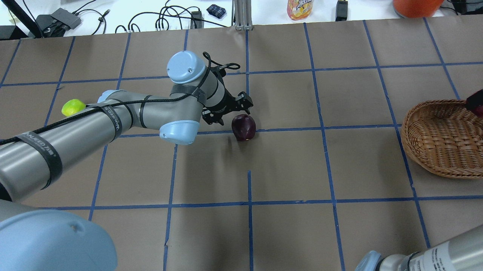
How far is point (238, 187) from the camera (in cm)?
80.4
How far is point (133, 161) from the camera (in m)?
0.863
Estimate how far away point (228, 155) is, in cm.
85.5
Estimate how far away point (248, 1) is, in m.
0.943
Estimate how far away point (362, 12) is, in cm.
117.9
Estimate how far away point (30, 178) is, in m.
0.336
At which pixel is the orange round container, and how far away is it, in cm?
(405, 8), 111.3 cm
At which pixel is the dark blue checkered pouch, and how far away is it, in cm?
(215, 10), 121.1 cm
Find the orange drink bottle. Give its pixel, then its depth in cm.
(296, 9), 114.8 cm
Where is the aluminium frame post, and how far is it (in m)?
(243, 20), 1.026 m
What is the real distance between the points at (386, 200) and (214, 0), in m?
1.119
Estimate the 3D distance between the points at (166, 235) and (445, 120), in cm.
93.0
